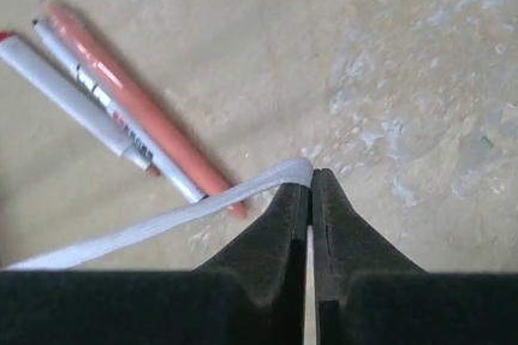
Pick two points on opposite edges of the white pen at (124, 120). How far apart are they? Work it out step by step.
Real size ~ 12.2 cm
Edge pixels: (34, 22), (198, 201)
Apparent size = sqrt((198 - 34)**2 + (201 - 22)**2) = 243 px
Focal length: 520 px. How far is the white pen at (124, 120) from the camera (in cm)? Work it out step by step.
Depth = focal length * real size / apparent size = 520 * 12.2 / 243 = 26.1 cm
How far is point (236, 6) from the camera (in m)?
0.239
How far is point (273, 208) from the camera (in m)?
0.112
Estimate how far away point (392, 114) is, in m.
0.233
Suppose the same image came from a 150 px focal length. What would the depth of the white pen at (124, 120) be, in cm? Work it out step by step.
Depth = focal length * real size / apparent size = 150 * 12.2 / 243 = 7.5 cm
